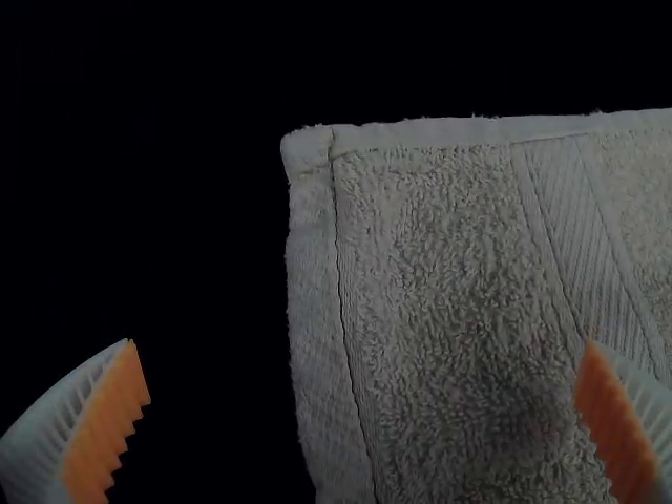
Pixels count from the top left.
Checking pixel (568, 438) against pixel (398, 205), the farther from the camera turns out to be pixel (398, 205).
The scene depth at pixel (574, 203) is 14.5 cm.
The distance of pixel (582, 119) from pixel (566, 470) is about 10.2 cm.
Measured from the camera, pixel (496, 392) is 12.5 cm away.
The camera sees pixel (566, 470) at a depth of 11.7 cm.
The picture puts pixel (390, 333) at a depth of 12.9 cm.
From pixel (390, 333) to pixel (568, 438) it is 4.9 cm.
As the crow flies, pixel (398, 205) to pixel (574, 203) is 4.8 cm.
